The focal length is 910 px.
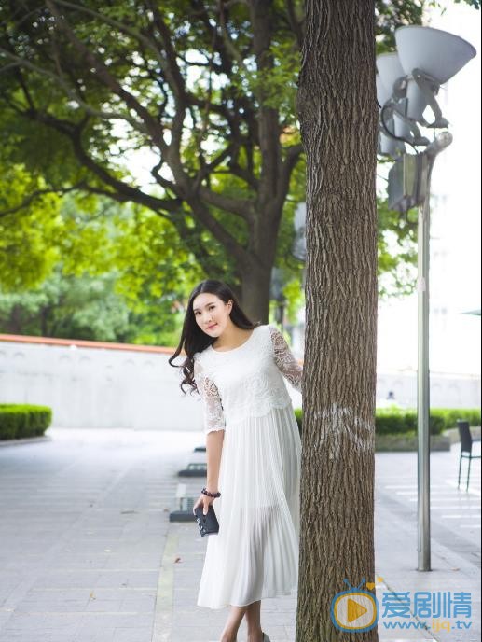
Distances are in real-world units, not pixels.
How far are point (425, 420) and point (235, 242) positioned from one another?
6.27 metres

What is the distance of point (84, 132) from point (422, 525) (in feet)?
36.2

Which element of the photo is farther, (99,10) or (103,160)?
(103,160)

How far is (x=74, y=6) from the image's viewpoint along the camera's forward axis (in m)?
11.1

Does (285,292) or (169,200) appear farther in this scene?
(285,292)

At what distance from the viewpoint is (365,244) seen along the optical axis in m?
4.16

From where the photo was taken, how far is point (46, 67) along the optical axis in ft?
47.8

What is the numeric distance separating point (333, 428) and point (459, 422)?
8.91 m

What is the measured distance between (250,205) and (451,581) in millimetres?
7571

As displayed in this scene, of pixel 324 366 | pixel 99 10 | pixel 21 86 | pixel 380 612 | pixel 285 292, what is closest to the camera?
pixel 324 366

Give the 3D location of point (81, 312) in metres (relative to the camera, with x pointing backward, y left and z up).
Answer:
(-41.19, 7.23, 0.40)

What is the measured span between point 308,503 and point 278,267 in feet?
44.2

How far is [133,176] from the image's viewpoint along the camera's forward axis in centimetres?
1923

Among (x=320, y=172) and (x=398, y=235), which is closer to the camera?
(x=320, y=172)

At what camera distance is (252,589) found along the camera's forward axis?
4.66 meters

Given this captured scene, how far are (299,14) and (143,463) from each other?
8.06 metres

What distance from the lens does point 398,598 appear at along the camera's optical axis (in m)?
6.12

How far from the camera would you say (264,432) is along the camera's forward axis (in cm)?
472

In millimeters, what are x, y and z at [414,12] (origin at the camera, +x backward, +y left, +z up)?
(-10641, -2033, 3612)

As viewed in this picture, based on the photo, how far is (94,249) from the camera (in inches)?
890

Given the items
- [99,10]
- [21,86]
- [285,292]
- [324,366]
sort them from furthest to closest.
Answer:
[285,292] > [21,86] > [99,10] > [324,366]

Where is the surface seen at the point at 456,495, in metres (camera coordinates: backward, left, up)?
(-12.31, -2.92, -2.37)

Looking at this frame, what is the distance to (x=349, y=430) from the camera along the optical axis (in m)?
4.06
